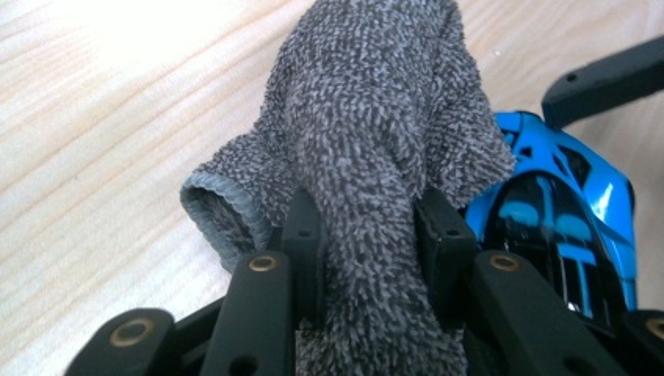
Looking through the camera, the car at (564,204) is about 11.2 centimeters away.
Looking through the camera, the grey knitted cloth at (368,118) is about 7.8 centimeters away.
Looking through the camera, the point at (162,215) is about 12.1 centimeters away.
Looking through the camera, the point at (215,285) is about 11.5 centimeters away.
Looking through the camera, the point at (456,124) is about 9.4 centimeters away.
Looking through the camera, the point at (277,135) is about 9.9 centimeters away.
